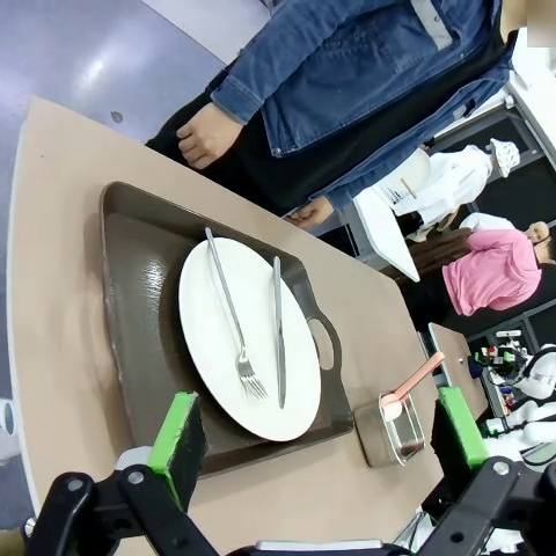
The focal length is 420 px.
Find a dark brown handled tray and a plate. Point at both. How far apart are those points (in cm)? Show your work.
Dark brown handled tray: at (134, 300), depth ≈ 37.2 cm
Plate: at (253, 291), depth ≈ 53.8 cm
Offset across the image ≈ 9.0 cm
Depth offset = 53.8 - 37.2 = 16.6 cm
Total distance = √(offset across the image² + depth offset²) = √(9.0² + 16.6²) = 18.9 cm
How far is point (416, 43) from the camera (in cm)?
53.8
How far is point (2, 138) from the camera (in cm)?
109.8
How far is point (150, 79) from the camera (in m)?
2.04
